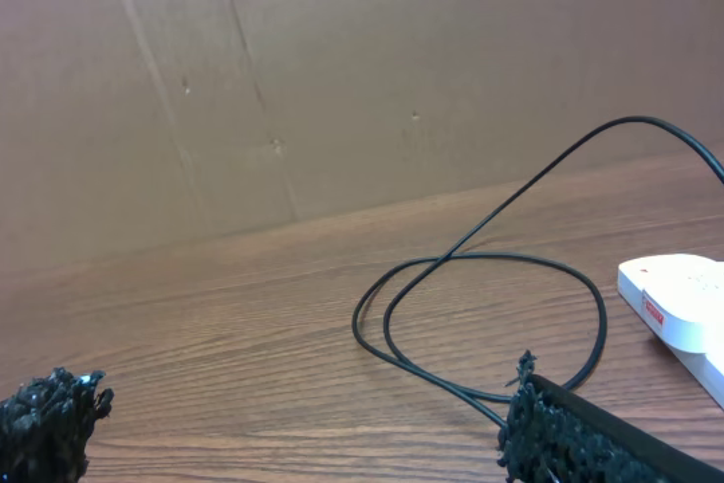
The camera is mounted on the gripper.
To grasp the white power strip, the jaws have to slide right.
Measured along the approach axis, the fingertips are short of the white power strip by 17.9 centimetres.
